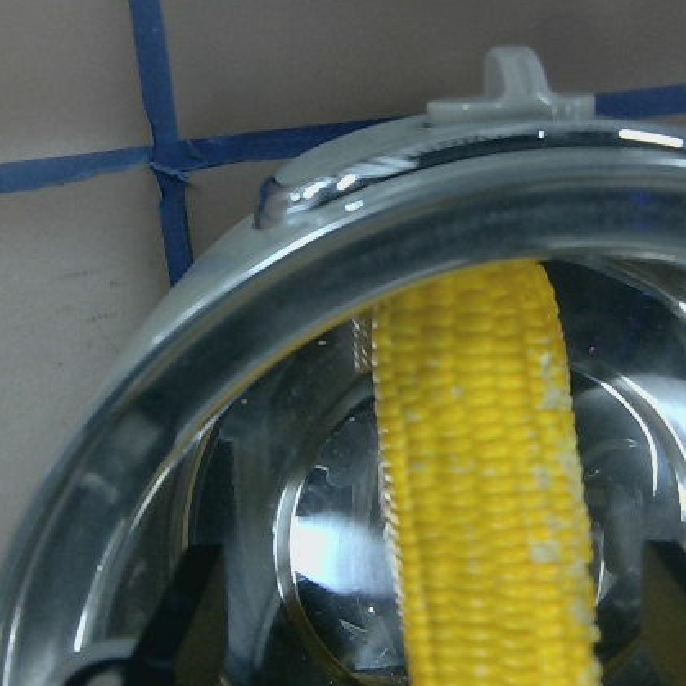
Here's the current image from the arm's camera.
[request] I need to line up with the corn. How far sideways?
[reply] 0.016 m right
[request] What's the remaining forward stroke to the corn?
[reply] ~0.031 m
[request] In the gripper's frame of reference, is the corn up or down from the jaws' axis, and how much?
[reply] 0.006 m up
